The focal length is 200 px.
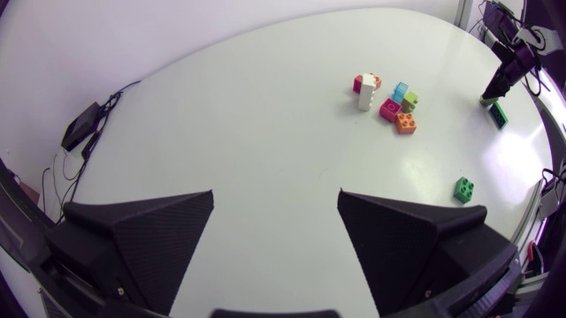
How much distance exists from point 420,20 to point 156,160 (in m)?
1.015

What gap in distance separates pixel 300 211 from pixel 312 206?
0.019 m

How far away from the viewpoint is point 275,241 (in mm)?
251

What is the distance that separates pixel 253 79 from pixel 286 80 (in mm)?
80

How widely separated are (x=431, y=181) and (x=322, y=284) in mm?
227

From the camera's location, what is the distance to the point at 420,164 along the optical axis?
0.864 feet

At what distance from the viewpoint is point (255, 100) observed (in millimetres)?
407

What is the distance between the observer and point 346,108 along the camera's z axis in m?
0.353

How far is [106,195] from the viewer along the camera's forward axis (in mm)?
348

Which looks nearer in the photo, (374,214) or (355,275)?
(374,214)

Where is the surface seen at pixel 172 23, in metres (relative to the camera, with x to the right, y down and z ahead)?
(-0.322, -0.386, 0.500)

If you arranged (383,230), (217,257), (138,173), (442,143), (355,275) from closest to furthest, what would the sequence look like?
(383,230), (355,275), (217,257), (442,143), (138,173)

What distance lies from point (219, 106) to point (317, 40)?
1.077 ft

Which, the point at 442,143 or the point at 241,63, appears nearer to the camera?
the point at 442,143

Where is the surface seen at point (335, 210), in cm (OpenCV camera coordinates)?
(8.6, 9.3, 25.9)

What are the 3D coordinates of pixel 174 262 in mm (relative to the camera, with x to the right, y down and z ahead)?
(-42, 51, 67)

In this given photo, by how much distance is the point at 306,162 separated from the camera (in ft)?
1.013

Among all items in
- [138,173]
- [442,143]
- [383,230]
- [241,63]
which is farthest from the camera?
[241,63]

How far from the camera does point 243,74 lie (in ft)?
1.530

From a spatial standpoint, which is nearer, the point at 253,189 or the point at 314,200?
the point at 314,200

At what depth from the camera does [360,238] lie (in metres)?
0.085

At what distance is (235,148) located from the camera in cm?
34.8

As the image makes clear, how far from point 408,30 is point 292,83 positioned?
501mm
